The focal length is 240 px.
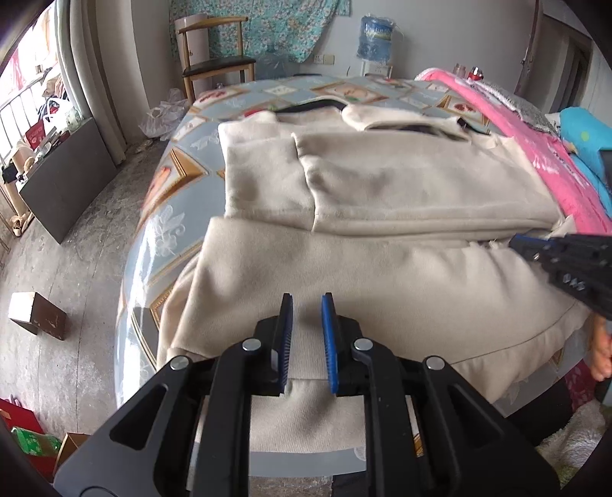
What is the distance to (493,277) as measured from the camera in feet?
0.472

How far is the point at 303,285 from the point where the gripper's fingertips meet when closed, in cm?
1.2

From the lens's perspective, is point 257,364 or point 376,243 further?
point 376,243

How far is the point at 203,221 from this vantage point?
0.187 m

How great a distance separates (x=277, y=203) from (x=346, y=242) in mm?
57

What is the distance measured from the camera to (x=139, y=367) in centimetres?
11.4

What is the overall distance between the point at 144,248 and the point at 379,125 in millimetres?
295

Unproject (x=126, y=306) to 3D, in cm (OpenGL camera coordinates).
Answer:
(-14.8, -5.1, -14.5)

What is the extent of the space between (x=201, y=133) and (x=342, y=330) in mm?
322

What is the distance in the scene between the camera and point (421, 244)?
159 mm

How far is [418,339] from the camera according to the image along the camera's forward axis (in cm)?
12.2

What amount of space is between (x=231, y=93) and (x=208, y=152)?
0.840ft

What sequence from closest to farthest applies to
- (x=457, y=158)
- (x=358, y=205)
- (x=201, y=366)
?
1. (x=201, y=366)
2. (x=358, y=205)
3. (x=457, y=158)

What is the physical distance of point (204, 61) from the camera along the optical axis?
3.515 feet

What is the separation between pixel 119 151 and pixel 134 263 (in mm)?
1413

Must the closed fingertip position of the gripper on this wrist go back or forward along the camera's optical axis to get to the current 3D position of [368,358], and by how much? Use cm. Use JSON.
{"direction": "back", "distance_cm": 6.0}

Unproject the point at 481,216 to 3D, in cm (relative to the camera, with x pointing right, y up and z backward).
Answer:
(15.7, 2.4, -16.9)

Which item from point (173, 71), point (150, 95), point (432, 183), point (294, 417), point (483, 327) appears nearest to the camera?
point (294, 417)

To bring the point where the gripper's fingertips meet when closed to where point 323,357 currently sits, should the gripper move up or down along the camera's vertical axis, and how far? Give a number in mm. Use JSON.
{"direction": "down", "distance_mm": 27}

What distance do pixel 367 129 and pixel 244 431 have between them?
29.8 cm

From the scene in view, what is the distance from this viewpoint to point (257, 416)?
0.097 m

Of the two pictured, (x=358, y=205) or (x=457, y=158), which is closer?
(x=358, y=205)

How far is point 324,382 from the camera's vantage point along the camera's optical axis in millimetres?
109

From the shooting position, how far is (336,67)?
60.79 inches

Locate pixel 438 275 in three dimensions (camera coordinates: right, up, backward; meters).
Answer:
(0.092, -0.022, -0.145)

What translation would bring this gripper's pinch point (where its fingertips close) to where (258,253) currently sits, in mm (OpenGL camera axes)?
(-28, 29, -5)

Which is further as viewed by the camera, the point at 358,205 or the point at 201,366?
the point at 358,205
